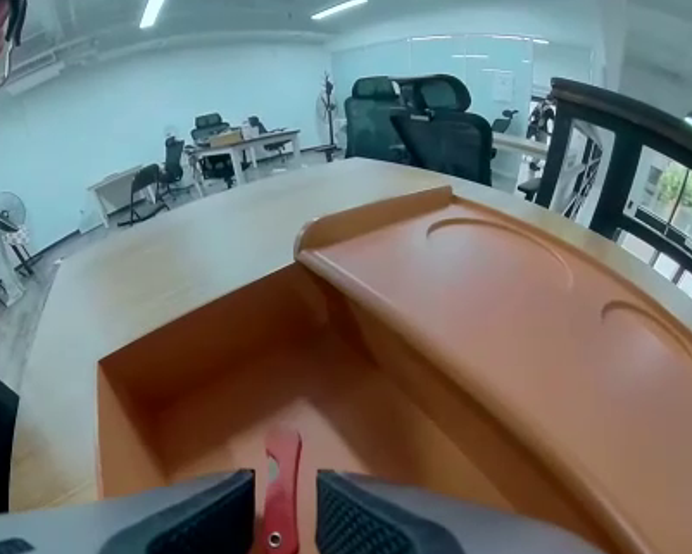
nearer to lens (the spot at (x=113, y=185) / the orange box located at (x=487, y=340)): the orange box located at (x=487, y=340)
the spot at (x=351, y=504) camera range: 2.6 inches
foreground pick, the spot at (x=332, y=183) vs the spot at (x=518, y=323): the spot at (x=518, y=323)
